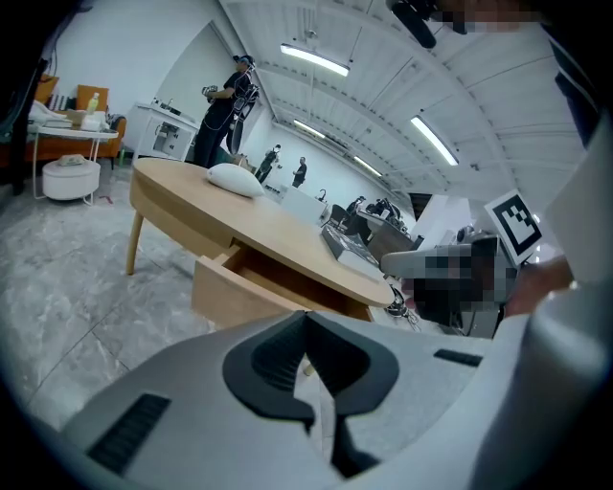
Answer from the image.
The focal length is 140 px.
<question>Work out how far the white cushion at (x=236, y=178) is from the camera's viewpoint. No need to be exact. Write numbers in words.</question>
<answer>Four hundred forty millimetres.</answer>
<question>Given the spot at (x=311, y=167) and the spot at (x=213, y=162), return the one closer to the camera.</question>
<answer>The spot at (x=213, y=162).</answer>
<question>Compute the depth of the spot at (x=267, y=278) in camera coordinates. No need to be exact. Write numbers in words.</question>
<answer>Three hundred thirty-seven millimetres.</answer>
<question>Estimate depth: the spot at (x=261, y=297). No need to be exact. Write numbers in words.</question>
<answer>One hundred eighty millimetres.</answer>
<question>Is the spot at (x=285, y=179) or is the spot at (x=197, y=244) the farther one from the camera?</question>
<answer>The spot at (x=285, y=179).</answer>
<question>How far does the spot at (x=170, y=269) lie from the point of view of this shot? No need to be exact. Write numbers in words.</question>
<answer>Five hundred thirty-one millimetres.</answer>
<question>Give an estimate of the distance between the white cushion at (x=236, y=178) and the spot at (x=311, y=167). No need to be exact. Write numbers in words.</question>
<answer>Five thousand two hundred ninety-four millimetres.</answer>
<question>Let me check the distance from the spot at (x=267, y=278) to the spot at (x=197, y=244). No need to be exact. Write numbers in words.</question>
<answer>One hundred eighty-nine millimetres.</answer>
